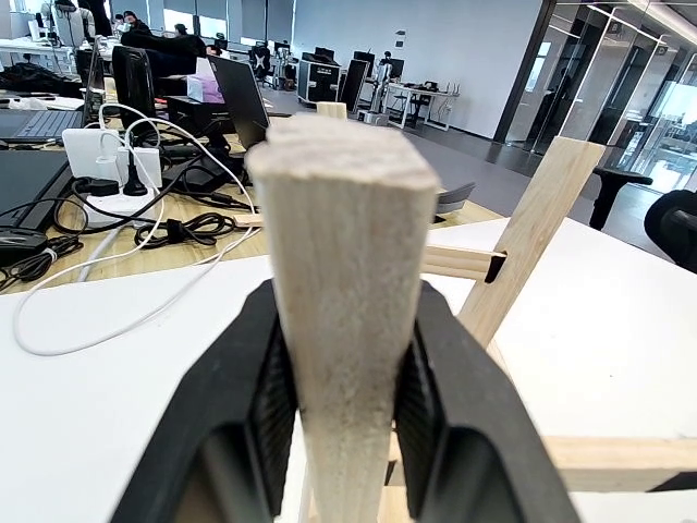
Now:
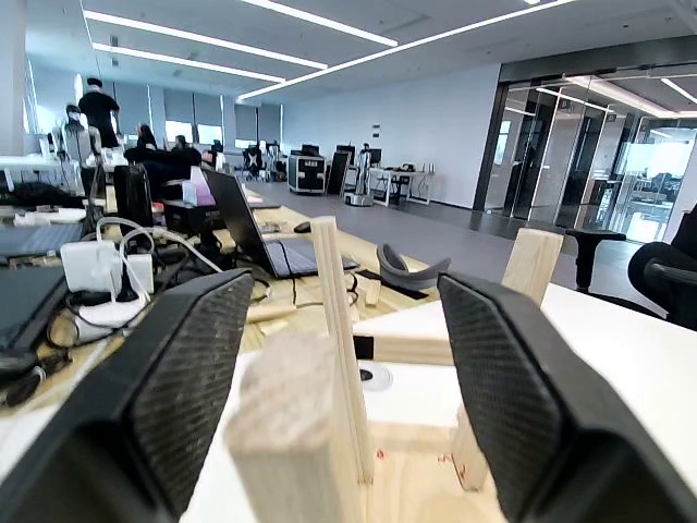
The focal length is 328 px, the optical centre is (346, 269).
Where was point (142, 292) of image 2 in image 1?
[150, 186]
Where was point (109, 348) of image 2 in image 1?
[120, 236]
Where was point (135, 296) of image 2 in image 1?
[144, 190]
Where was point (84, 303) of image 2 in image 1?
[90, 191]
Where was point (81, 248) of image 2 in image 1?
[83, 134]
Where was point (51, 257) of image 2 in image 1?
[51, 145]
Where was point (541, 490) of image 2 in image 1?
on the gripper
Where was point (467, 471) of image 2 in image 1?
hidden
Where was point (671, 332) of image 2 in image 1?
[683, 277]
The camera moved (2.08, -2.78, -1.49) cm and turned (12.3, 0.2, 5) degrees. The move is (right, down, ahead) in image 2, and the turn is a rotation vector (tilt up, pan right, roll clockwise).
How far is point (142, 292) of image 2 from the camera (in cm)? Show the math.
Match in image 1: (150, 186)
Lens distortion: small
With the camera's turn undone = (150, 186) rotated by (-12.3, -0.2, -5) degrees = (150, 275)
Parallax in y = 275 - 292 = -17 px
Pixels from centre = 275 - 269 = 6 px
Depth = (focal length * move down - pixels from centre * move ahead) / parallax = (328 * (-2.78) - 6 * (-1.49)) / (-17) = (-911.84 - (-8.94)) / (-17) = -902.9 / (-17) = 53.1 cm
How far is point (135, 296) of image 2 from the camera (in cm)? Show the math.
Match in image 1: (144, 190)
Lens distortion: small
With the camera's turn undone = (144, 190) rotated by (-12.3, -0.2, -5) degrees = (144, 279)
Parallax in y = 279 - 296 = -17 px
Pixels from centre = 279 - 269 = 10 px
Depth = (focal length * move down - pixels from centre * move ahead) / parallax = (328 * (-2.78) - 10 * (-1.49)) / (-17) = (-911.84 - (-14.9)) / (-17) = -896.94 / (-17) = 52.8 cm
